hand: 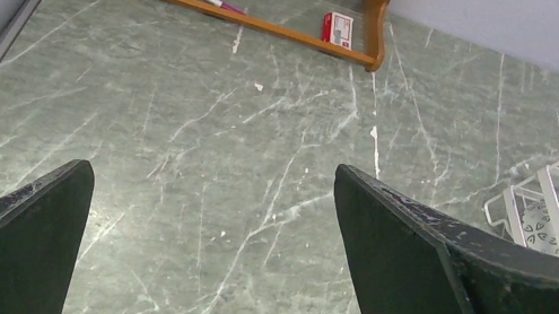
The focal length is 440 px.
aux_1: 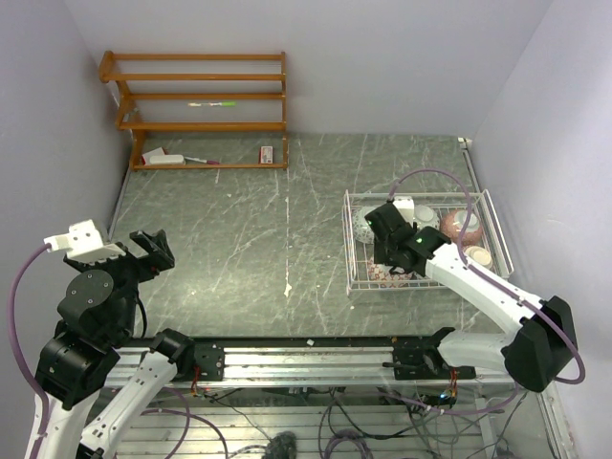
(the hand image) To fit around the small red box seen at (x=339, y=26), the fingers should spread 1.9 inches.
